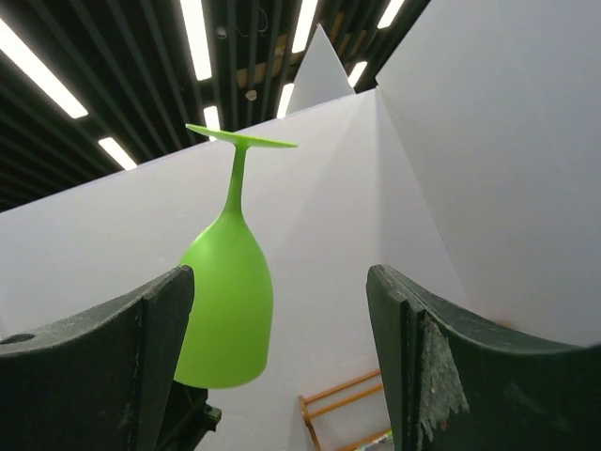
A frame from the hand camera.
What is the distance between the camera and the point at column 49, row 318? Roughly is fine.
81 centimetres
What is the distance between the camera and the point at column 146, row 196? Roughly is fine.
87 centimetres
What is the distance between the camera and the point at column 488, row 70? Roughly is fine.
63 centimetres
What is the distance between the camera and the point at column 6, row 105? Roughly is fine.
219 centimetres
